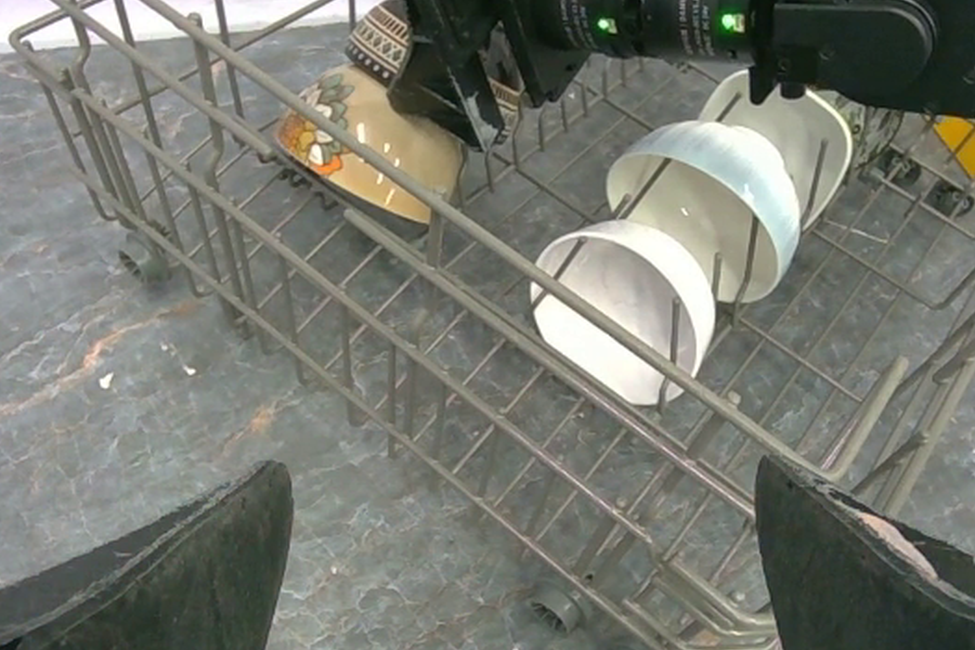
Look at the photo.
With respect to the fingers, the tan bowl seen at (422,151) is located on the left.
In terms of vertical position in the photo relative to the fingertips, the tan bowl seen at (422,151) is further up.
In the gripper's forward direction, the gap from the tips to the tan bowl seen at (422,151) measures 31 centimeters.
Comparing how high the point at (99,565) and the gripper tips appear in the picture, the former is lower.
